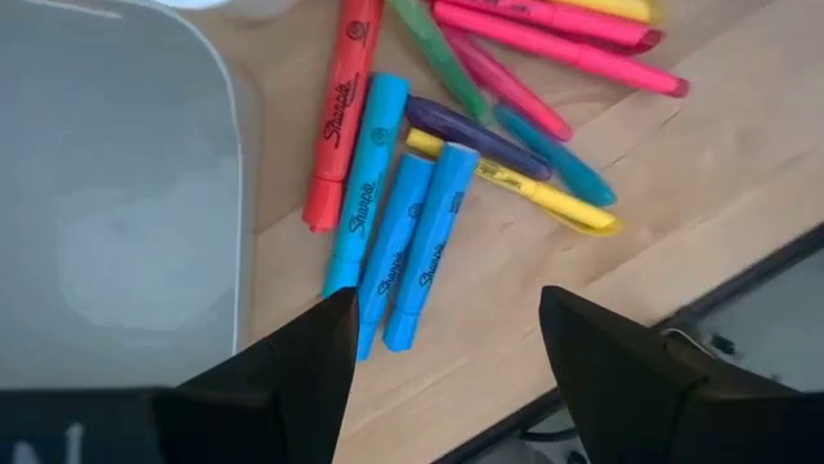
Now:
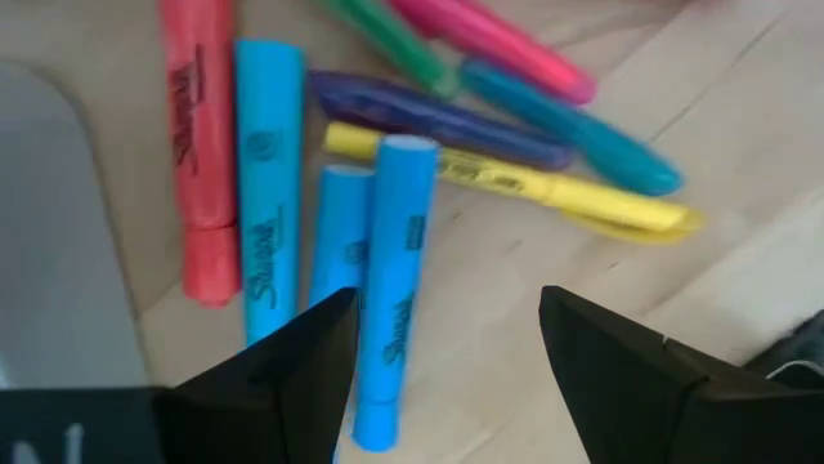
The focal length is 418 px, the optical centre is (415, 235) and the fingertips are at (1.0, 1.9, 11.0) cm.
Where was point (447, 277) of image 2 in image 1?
[461, 239]
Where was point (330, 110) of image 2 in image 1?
[414, 120]
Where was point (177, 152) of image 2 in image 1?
[327, 131]
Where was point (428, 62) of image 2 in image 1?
[477, 101]
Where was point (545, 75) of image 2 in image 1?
[544, 120]
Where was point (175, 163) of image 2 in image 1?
[324, 137]
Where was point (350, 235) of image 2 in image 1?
[415, 198]
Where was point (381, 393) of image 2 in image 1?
[411, 307]
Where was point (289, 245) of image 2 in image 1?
[376, 200]
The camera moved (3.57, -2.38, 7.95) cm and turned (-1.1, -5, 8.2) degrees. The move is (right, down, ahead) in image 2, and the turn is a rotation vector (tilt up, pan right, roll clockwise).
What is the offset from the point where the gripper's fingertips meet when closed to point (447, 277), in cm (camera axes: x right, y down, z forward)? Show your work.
In image 1: (461, 239)
Lens distortion: small
Without the rotation = (461, 239) rotated by (1.1, 5, -8.2) degrees = (498, 222)
Disparity in y = 222 - 277 = -55 px
Pixels from centre = 222 - 235 = -13 px
Depth = (focal length * move down - pixels from centre * move ahead) / disparity = (418 * (-2.38) - (-13) * 7.95) / (-55) = (-994.84 - (-103.35)) / (-55) = -891.49 / (-55) = 16.2 cm
Right of the camera = (x - centre x) * depth / focal length = (447 - 415) * 16.2 / 418 = 1.2 cm
Down from the camera = (y - centre y) * depth / focal length = (277 - 235) * 16.2 / 418 = 1.6 cm
Offset = (right, down, depth) - fingertips = (1.2, 1.6, 16.2) - (1.0, 1.9, 11.0) = (0.2, -0.3, 5.2) cm
Between the fingers? no
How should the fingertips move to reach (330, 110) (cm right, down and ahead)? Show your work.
In image 1: (414, 120)
Lens distortion: small
Without the rotation = (414, 120) rotated by (1.1, 5, -8.2) degrees = (433, 110)
Disparity in x = 433 - 330 = 103 px
Pixels from centre = 433 - 415 = 18 px
Depth = (focal length * move right - pixels from centre * move ahead) / disparity = (418 * 3.57 - 18 * 7.95) / 103 = (1492.26 - 143.1) / 103 = 1349.16 / 103 = 13.1 cm
Right of the camera = (x - centre x) * depth / focal length = (330 - 415) * 13.1 / 418 = -2.7 cm
Down from the camera = (y - centre y) * depth / focal length = (110 - 235) * 13.1 / 418 = -3.9 cm
Offset = (right, down, depth) - fingertips = (-2.7, -3.9, 13.1) - (1.0, 1.9, 11.0) = (-3.7, -5.8, 2.1) cm
Between the fingers? no
